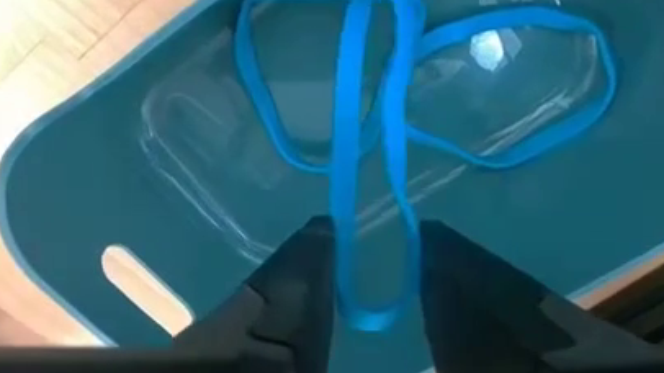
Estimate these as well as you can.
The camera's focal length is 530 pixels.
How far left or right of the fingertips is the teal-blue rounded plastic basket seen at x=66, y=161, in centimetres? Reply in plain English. The side offset from the fingertips to the teal-blue rounded plastic basket seen at x=66, y=161 works out to 7.1 cm left.
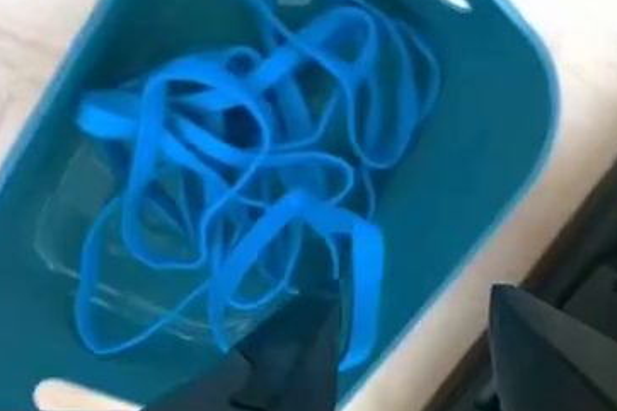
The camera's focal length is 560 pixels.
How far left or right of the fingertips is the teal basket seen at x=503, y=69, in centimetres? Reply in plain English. The side offset from the fingertips to the teal basket seen at x=503, y=69 works out to 2.3 cm right.
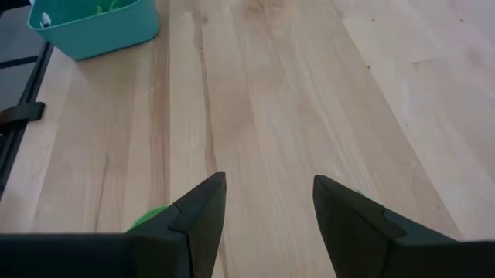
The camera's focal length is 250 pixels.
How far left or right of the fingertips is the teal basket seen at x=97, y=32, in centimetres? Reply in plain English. The side offset from the fingertips to the teal basket seen at x=97, y=32 works out to 20.4 cm left.
